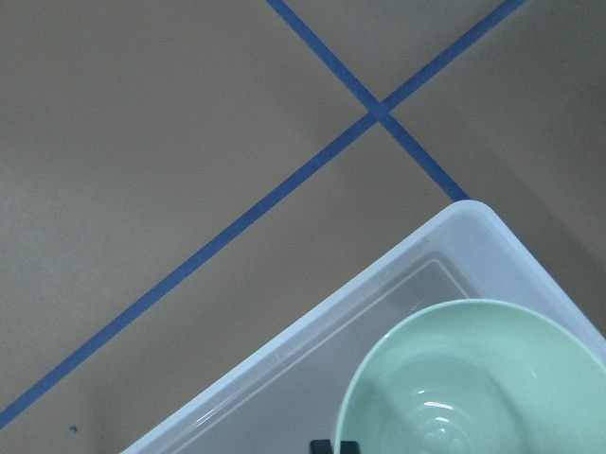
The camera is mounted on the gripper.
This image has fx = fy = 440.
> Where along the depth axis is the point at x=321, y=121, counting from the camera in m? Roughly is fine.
approximately 0.33 m
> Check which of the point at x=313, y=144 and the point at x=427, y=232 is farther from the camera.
the point at x=313, y=144
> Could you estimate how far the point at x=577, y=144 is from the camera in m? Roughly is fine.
approximately 0.30 m
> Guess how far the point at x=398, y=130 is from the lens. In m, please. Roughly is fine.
approximately 0.32 m
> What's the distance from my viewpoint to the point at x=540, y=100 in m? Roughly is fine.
approximately 0.31 m
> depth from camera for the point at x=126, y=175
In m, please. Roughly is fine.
approximately 0.34 m
